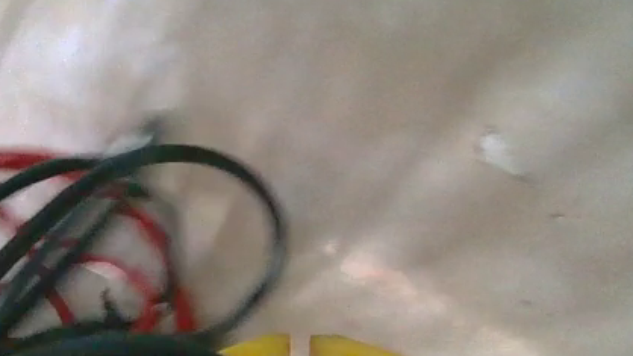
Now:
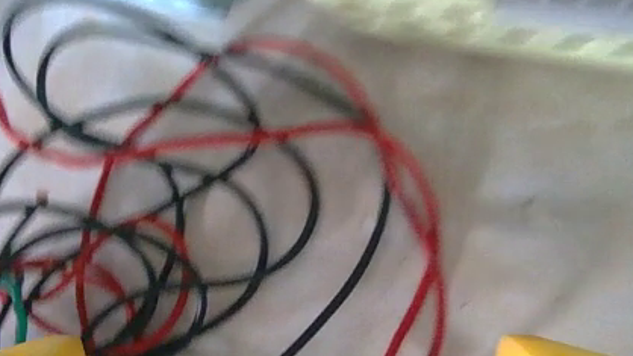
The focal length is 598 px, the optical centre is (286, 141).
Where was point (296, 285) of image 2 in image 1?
[361, 238]
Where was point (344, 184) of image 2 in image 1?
[447, 70]
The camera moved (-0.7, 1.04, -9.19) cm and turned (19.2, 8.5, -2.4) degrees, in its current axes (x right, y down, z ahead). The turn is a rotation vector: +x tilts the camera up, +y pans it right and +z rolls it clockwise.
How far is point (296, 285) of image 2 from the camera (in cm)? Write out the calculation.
Same point in image 1: (361, 238)
Lens distortion: small
Corrected for the turn = (361, 238) rotated by (-19.2, -8.5, 2.4) degrees = (266, 465)
Shift in y = 465 − 285 = 180 px
Pixels from centre = 465 − 141 = 324 px
Depth = (focal length × move down − pixels from centre × move ahead) / shift = (598 × 1.04 − 324 × (-9.19)) / 180 = (621.92 − (-2977.56)) / 180 = 3599.48 / 180 = 20.0 cm
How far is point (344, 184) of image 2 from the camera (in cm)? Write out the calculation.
Same point in image 1: (447, 70)
Lens distortion: small
Corrected for the turn = (447, 70) rotated by (-19.2, -8.5, 2.4) degrees = (355, 277)
Shift in y = 277 − 184 = 93 px
Pixels from centre = 277 − 141 = 136 px
Depth = (focal length × move down − pixels from centre × move ahead) / shift = (598 × 1.04 − 136 × (-9.19)) / 93 = (621.92 − (-1249.84)) / 93 = 1871.76 / 93 = 20.1 cm
